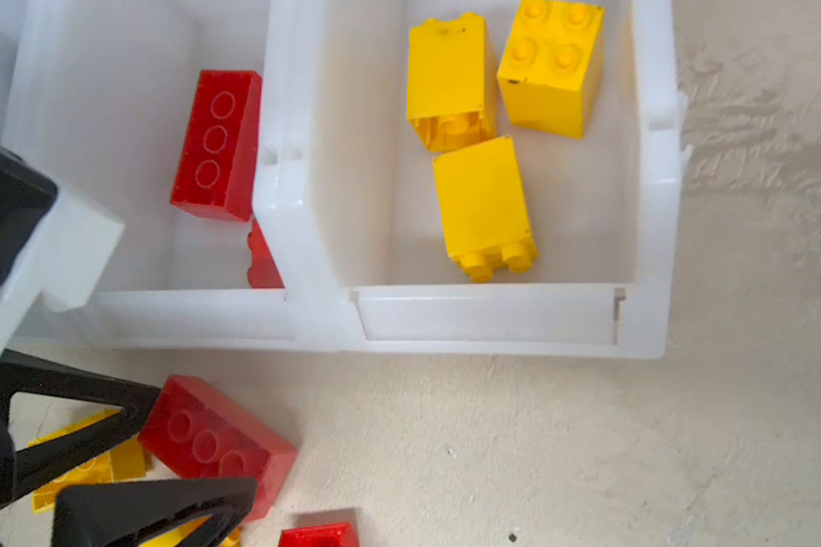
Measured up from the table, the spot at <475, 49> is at 37 millimeters.
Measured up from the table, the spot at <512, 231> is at 36 millimeters.
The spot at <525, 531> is 0 millimeters above the table.
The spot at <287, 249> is 68 millimeters above the table.
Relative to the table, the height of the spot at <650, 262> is 58 millimeters.
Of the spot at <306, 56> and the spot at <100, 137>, the spot at <100, 137> is lower.
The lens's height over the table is 233 millimeters.
